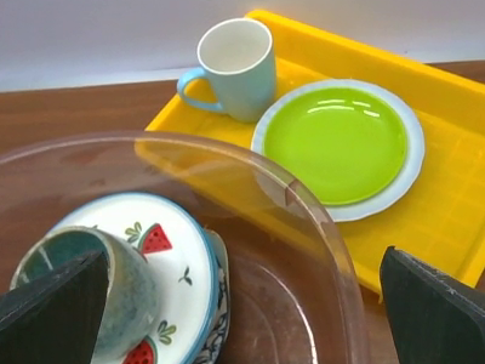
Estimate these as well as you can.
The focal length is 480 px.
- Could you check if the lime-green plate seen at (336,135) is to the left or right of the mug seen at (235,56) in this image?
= right
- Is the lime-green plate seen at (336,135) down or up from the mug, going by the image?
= down
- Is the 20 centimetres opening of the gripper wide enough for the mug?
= Yes
